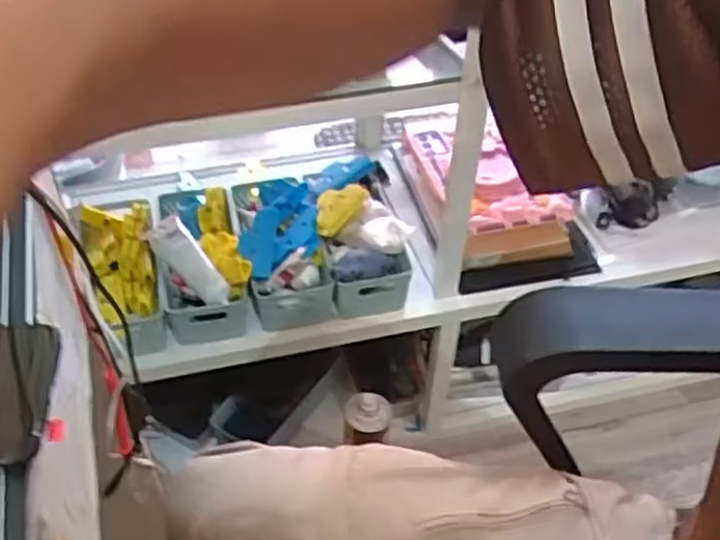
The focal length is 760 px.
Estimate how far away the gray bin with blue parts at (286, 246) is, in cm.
101.6
